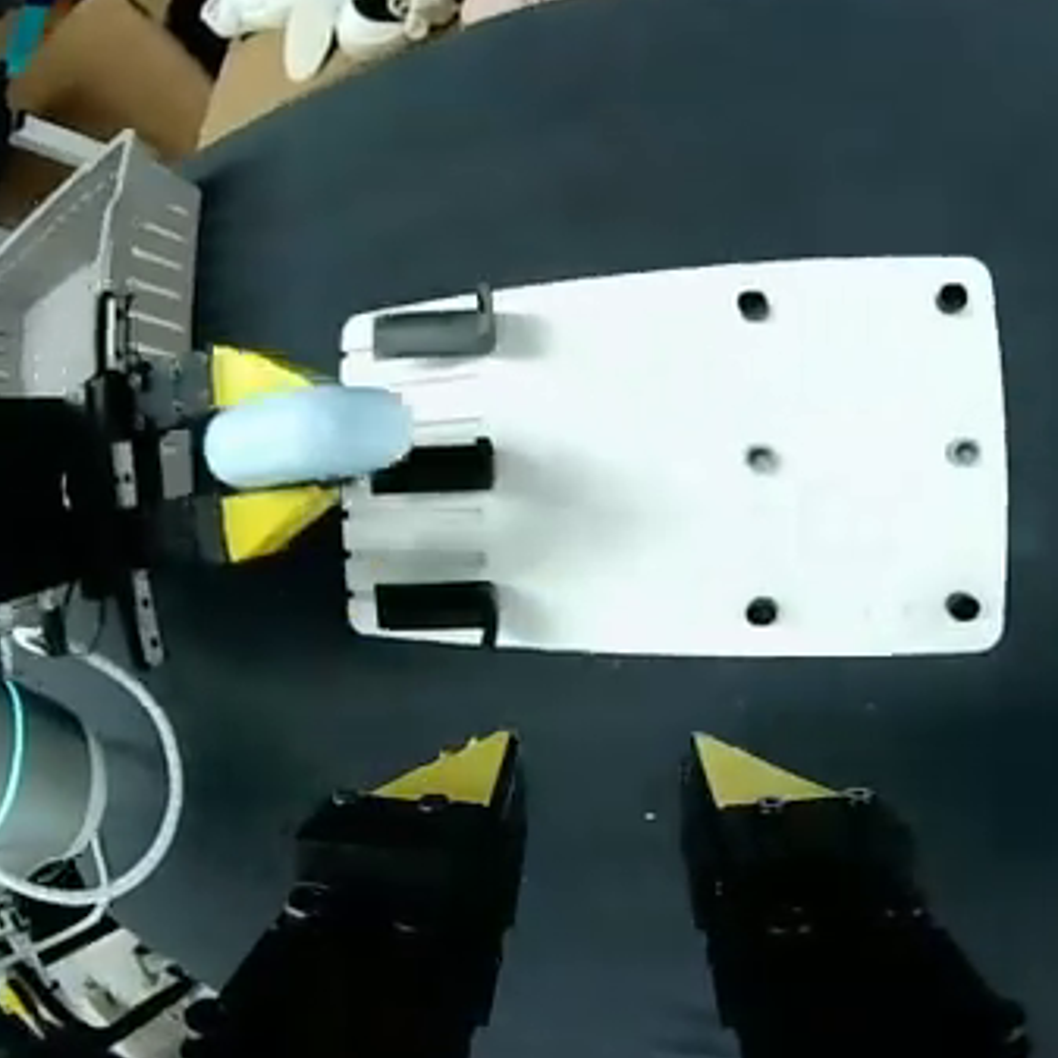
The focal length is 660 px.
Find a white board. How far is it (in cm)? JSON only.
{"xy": [802, 456], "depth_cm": 24.8}
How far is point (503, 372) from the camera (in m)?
0.28
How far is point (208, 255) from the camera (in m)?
0.36
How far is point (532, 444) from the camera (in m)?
0.28
